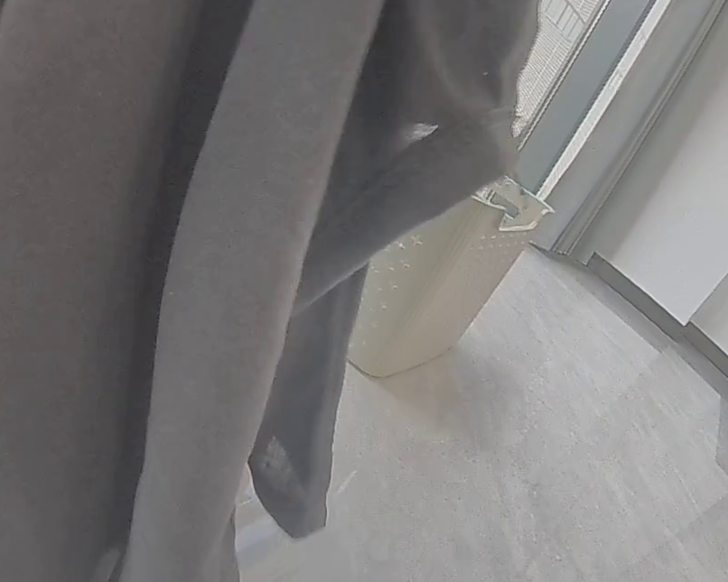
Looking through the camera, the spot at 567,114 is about 1.81 m away.
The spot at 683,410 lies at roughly 1.39 m from the camera.
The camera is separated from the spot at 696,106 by 1.85 m.
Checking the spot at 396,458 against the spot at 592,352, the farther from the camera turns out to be the spot at 592,352.
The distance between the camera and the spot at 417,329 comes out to 0.76 m.
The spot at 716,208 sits 1.90 m from the camera.
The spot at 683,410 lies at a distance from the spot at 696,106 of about 1.41 m.
